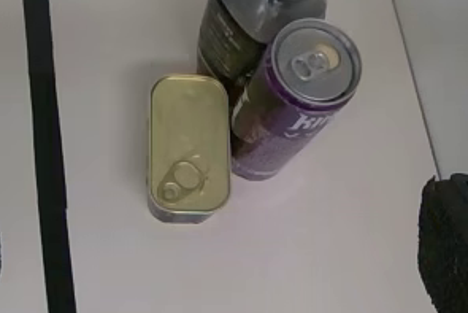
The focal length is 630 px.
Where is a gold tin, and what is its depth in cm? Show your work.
Location: (191, 127)
Edge pixels: (149, 149), (229, 149)
Span in pixels = 229 − 149 = 80 px
Real span ≈ 5.5 cm
Distance from the camera = focal length × real span ÷ span in pixels = 630 × 5.5 ÷ 80 = 43.3 cm
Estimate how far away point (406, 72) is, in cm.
55.3
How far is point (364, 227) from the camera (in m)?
0.496
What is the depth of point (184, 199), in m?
0.420
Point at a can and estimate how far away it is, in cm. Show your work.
Location: (306, 77)
Edge pixels: (253, 80), (324, 124)
Span in pixels = √((324 − 253)² + (124 − 80)²) = 84 px
Real span ≈ 5.0 cm
Distance from the camera = focal length × real span ÷ span in pixels = 630 × 5.0 ÷ 84 = 37.5 cm
